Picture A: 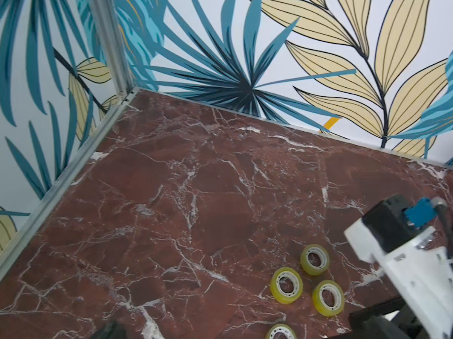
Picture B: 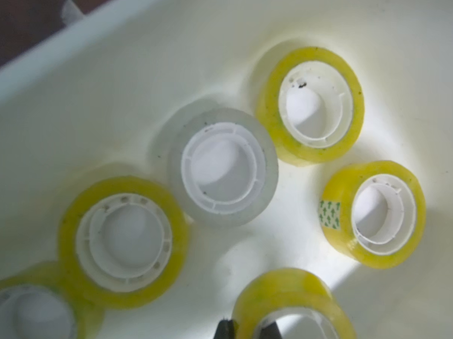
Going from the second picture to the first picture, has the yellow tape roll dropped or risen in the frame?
dropped
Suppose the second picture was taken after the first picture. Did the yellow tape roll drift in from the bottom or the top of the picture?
the bottom
